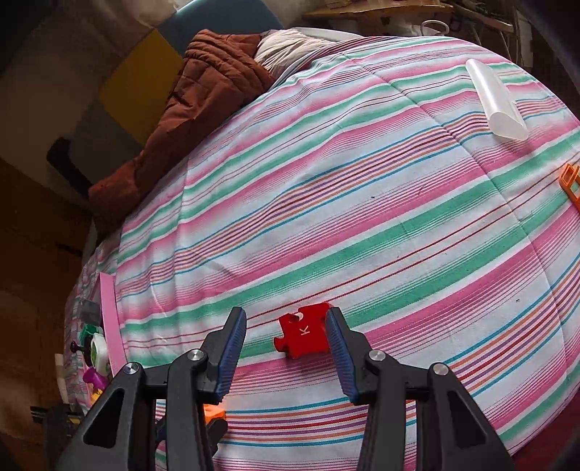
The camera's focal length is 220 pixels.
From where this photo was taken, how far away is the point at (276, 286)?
17.6 centimetres.
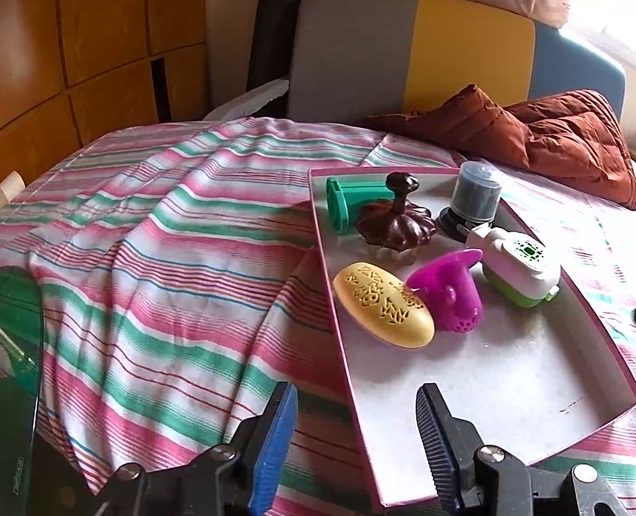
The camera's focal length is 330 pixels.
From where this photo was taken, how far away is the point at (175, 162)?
44.0 centimetres.
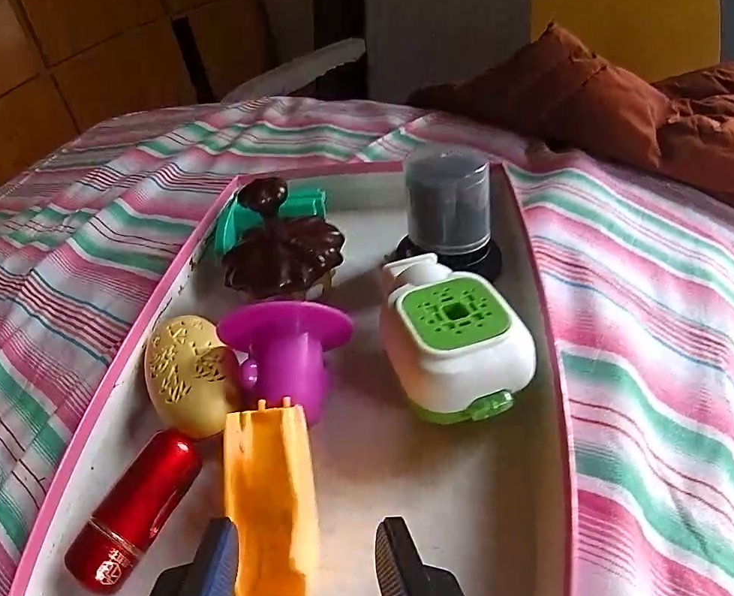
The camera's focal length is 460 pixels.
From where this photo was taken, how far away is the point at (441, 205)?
21.7 centimetres.
